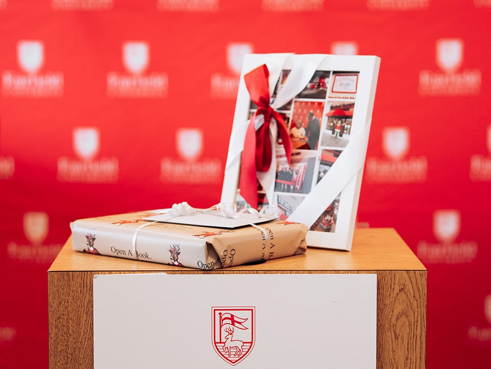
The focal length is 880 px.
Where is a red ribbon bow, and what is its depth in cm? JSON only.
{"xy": [259, 137], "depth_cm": 151.0}
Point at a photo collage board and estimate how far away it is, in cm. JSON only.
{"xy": [312, 144], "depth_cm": 149.1}
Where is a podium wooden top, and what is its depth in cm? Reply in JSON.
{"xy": [359, 258], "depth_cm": 139.2}
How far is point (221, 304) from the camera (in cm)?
129.2
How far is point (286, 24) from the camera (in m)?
1.996
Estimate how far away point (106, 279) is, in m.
1.293
